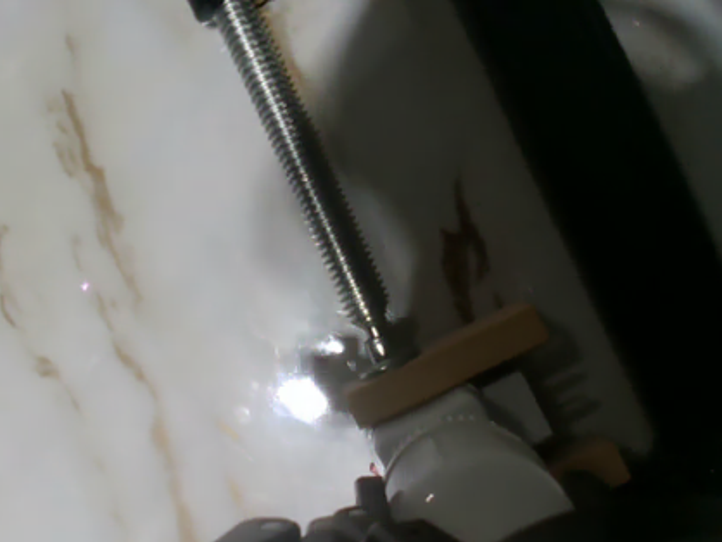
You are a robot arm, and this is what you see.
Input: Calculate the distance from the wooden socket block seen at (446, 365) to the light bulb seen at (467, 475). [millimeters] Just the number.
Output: 67
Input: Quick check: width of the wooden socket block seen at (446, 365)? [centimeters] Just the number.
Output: 1.6
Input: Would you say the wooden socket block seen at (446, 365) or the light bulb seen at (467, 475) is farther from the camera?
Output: wooden socket block
